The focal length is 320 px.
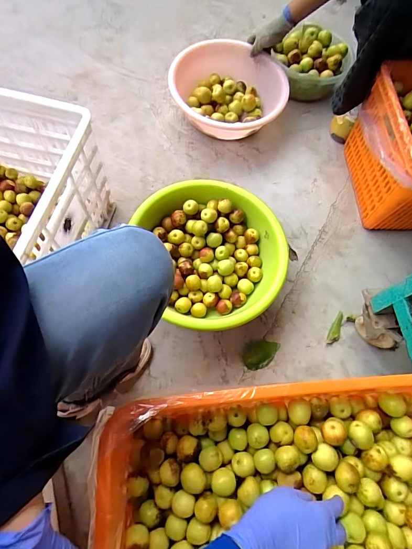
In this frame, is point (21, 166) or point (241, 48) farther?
point (241, 48)

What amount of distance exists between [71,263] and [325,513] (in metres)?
0.38

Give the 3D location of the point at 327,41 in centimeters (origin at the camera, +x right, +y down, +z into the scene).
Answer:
(42.1, -81.0, 110.4)

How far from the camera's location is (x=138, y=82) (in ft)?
3.48

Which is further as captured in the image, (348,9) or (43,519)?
(348,9)

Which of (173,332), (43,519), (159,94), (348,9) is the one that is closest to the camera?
(43,519)

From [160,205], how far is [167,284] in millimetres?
442

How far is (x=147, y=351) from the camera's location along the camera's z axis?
0.71 metres

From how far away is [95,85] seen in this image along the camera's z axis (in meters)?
1.05

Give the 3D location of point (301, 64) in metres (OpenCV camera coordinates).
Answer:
(0.308, -0.676, 1.024)

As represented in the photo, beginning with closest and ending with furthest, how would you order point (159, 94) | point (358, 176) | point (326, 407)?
point (326, 407), point (358, 176), point (159, 94)

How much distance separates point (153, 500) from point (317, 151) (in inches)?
39.11

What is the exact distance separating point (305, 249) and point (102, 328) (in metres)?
0.68

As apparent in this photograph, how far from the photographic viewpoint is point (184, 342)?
2.403ft

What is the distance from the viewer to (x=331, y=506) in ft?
1.19

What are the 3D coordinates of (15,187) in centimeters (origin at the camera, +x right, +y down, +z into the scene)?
(-46.3, -21.1, 77.5)

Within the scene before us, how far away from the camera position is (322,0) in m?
0.85

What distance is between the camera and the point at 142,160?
927mm

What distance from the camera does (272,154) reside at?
3.241ft

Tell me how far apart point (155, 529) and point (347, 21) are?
6.820ft

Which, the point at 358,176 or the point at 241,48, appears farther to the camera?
the point at 241,48

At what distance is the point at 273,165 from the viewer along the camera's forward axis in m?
0.96

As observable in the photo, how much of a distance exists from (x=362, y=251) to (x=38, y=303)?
0.83 m
